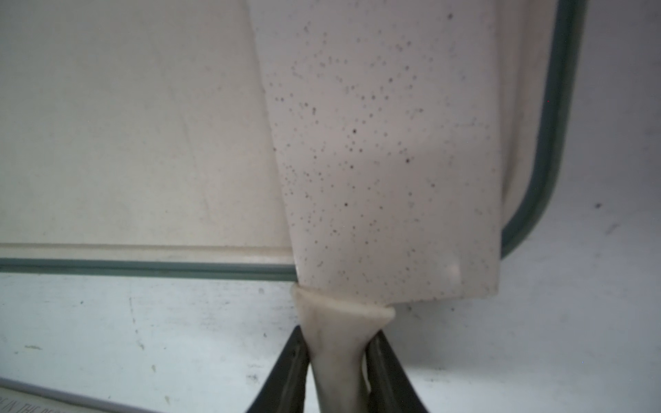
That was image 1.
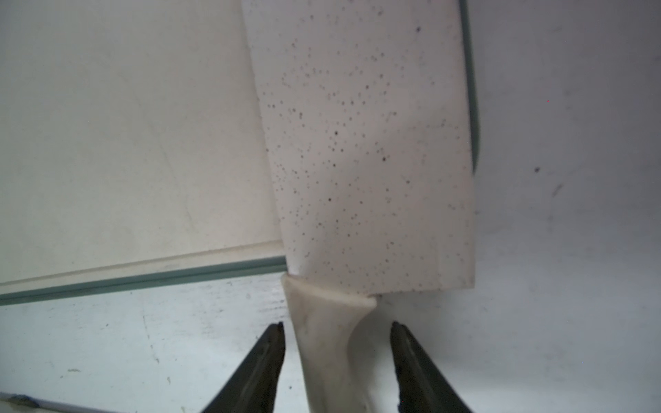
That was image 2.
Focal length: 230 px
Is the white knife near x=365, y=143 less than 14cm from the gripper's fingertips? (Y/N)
Y.
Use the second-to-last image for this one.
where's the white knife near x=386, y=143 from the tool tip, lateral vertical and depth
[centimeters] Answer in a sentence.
Head 1.7cm right, 7.2cm up and 0.9cm forward.
